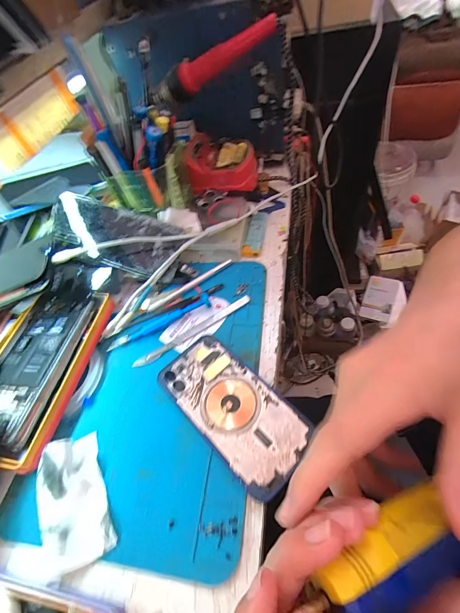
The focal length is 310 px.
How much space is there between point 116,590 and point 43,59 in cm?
44.2

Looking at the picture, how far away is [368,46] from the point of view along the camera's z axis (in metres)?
0.573

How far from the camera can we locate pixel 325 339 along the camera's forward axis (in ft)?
3.519

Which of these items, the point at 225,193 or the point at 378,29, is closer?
the point at 225,193

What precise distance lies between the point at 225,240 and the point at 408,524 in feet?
1.004

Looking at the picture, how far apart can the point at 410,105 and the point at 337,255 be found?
1.142 m

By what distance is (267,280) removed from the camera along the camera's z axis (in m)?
0.358

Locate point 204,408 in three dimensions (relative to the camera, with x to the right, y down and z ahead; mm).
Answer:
(-22, 88, 268)

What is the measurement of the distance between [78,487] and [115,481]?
2.7cm

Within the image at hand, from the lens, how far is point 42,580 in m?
0.213

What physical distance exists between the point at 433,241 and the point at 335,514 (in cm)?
158.7

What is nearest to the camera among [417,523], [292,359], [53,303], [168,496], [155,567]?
[417,523]

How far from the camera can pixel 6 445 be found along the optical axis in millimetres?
259

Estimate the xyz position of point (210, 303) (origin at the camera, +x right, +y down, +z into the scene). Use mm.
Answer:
(-21, -3, 339)

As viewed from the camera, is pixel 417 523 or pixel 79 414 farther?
pixel 79 414

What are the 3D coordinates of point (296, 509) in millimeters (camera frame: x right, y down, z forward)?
(32, 98, 150)

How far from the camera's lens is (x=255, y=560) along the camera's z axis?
205 millimetres

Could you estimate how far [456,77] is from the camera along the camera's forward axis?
1.691 m

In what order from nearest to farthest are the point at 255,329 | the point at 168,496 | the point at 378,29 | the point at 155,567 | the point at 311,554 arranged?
1. the point at 311,554
2. the point at 155,567
3. the point at 168,496
4. the point at 255,329
5. the point at 378,29

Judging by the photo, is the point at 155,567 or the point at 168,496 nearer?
the point at 155,567

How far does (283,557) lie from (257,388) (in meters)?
0.144

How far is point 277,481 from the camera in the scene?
0.225 metres

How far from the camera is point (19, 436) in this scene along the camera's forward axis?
26.4 cm
